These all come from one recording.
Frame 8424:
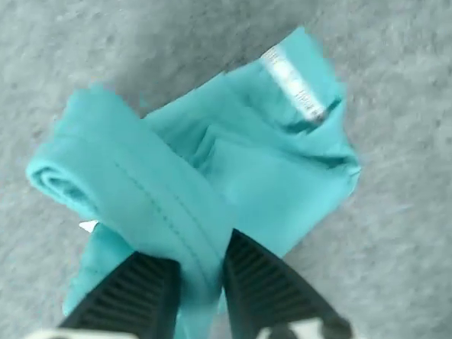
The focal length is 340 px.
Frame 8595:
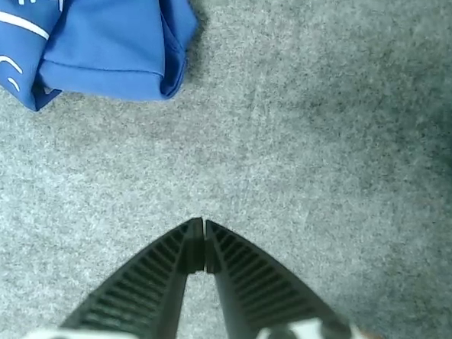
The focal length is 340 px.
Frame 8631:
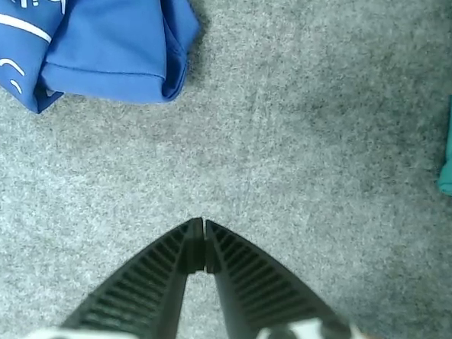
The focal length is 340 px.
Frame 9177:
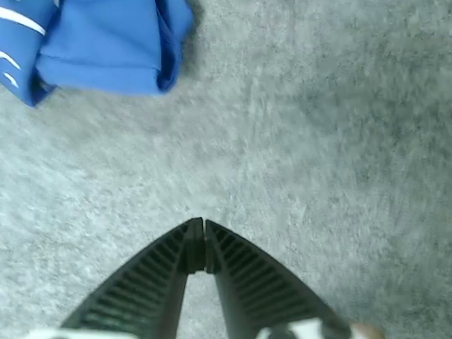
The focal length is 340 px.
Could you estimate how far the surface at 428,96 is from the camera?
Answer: 224 mm.
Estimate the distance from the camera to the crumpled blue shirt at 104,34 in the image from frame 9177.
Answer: 193 mm.
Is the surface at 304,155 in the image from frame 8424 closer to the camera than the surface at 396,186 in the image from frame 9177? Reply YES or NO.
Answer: YES.
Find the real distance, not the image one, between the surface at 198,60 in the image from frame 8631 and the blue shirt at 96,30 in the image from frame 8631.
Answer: 69 mm.
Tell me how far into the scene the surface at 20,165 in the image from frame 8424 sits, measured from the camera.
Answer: 236 mm.
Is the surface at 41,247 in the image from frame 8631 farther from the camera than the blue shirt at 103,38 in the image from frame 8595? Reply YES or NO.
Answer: YES.
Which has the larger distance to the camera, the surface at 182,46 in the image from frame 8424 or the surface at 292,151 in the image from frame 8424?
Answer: The surface at 182,46 in the image from frame 8424.
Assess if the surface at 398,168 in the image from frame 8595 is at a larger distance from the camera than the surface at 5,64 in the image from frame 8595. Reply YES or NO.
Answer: YES.
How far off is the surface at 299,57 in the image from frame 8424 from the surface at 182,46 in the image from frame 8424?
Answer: 75 mm.
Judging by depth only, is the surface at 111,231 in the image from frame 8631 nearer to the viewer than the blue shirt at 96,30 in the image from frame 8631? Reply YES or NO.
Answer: NO.
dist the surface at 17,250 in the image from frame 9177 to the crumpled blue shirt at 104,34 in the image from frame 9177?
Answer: 191 mm.
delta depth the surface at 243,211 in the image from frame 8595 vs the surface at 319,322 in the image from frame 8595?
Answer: 170 mm.
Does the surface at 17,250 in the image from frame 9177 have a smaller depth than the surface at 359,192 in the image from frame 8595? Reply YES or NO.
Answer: NO.
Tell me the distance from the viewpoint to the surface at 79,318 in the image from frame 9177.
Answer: 82 mm.
